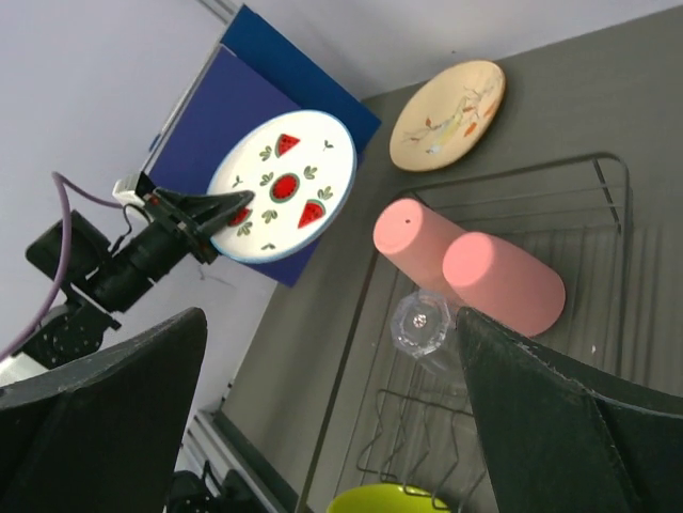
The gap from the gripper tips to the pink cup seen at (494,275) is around 0.236 m.
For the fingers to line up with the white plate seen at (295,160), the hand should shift 0.051 m left.
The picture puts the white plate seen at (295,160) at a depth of 0.506 m.
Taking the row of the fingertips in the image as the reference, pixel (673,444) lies below it.
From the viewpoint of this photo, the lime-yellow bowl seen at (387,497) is 0.414 m away.
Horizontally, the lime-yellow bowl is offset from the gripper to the right.
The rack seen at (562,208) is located 0.406 m from the end effector's fingertips.
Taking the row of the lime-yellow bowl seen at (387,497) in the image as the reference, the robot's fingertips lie above it.
